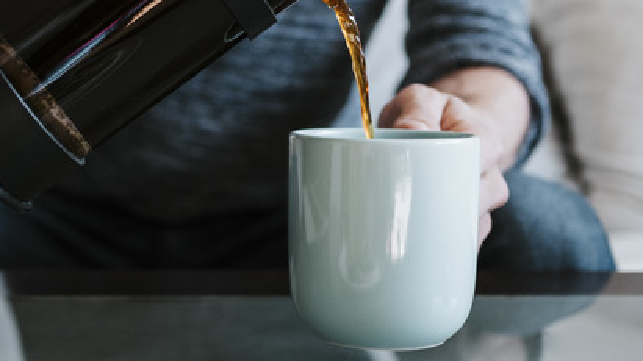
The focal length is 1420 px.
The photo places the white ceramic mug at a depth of 65.9cm.
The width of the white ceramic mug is 8.8cm.
